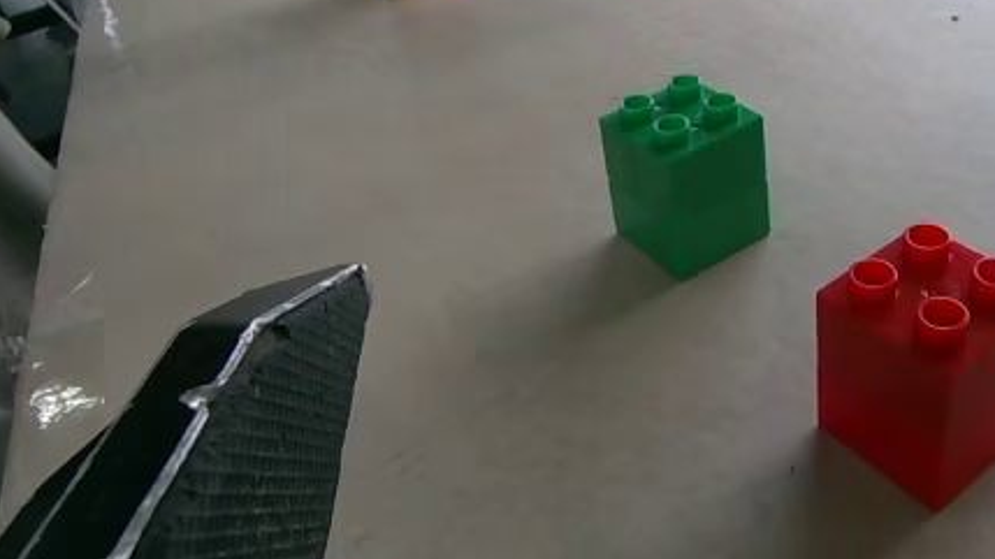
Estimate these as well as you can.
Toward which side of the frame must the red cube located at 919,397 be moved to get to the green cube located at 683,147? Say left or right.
left
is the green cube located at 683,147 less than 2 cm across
no
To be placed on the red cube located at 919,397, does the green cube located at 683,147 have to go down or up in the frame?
down
